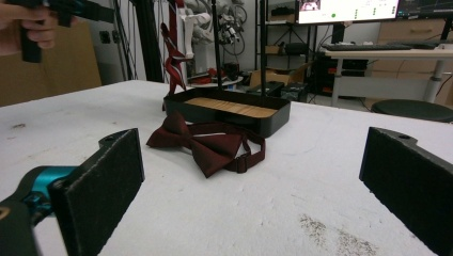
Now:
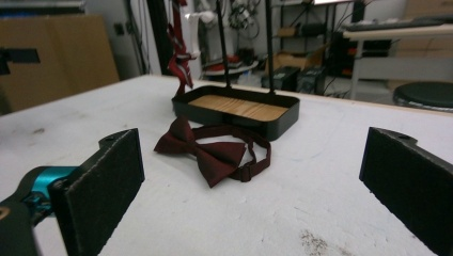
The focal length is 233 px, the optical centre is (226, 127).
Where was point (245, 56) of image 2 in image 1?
[230, 70]
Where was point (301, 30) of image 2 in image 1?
[285, 48]
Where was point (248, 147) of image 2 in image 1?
[243, 141]
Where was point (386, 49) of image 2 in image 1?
[363, 69]
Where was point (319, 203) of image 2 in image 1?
[315, 191]
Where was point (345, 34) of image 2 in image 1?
[327, 53]
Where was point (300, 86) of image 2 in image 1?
hidden
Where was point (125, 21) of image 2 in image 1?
[112, 29]
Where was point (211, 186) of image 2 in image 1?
[207, 176]
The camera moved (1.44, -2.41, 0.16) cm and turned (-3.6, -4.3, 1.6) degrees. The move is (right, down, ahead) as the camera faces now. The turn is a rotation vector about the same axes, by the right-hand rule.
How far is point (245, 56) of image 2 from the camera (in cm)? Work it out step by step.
Match in image 1: (230, 70)
Lens distortion: small
Without the rotation = (230, 70) rotated by (3.6, 4.3, -1.6) degrees = (246, 54)
Parallax in y = 54 - 56 = -2 px, too small to triangulate
Depth ≈ 334.4 cm
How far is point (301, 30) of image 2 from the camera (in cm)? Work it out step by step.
Match in image 1: (285, 48)
Lens distortion: small
Without the rotation = (285, 48) rotated by (3.6, 4.3, -1.6) degrees = (303, 27)
Parallax in y = 27 - 30 = -3 px, too small to triangulate
Depth ≈ 273.3 cm
